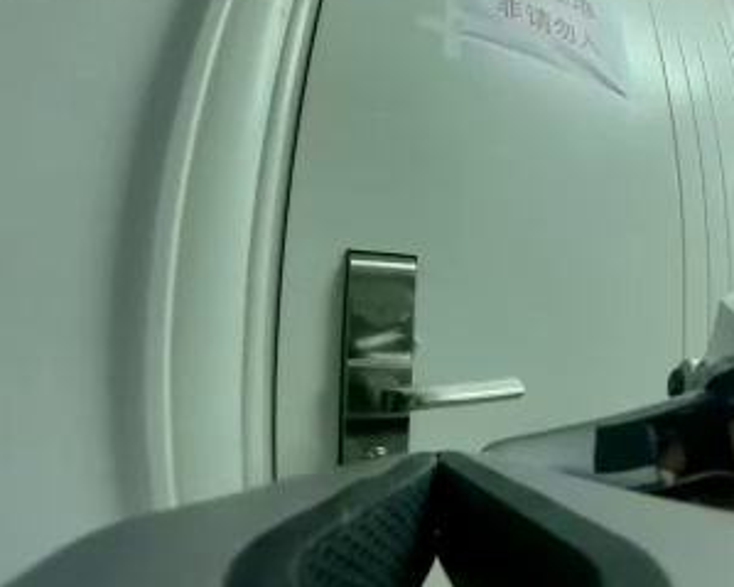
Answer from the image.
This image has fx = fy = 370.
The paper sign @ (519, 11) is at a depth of thirty-nine centimetres.
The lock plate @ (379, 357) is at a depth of thirty-four centimetres.
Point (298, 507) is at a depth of eight centimetres.
